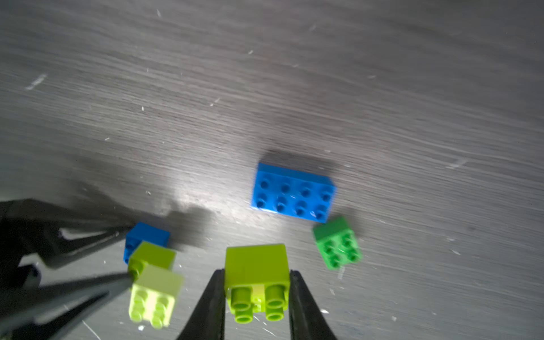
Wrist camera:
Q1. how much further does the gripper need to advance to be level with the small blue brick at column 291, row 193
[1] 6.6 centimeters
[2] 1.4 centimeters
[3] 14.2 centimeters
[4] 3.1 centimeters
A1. 1

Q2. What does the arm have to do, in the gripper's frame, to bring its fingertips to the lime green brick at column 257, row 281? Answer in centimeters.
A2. left by 0.3 centimeters, down by 0.3 centimeters and forward by 0.1 centimeters

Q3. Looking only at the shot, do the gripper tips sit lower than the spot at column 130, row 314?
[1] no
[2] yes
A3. 1

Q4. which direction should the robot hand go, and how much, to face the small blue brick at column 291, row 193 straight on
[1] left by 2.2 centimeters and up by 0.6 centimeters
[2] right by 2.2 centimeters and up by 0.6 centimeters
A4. 2

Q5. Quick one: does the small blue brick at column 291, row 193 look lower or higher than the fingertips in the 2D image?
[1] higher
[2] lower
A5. 1

